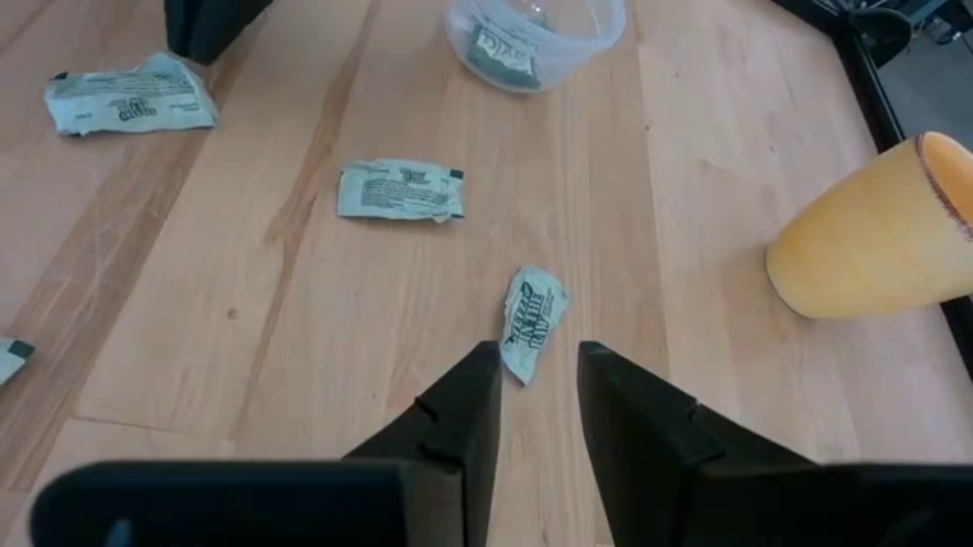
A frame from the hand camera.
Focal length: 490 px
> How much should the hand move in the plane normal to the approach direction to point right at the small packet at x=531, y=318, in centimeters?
You'd move 0.8 cm right and 4.1 cm down.
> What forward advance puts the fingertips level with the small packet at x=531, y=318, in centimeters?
That'd be 10.9 cm.
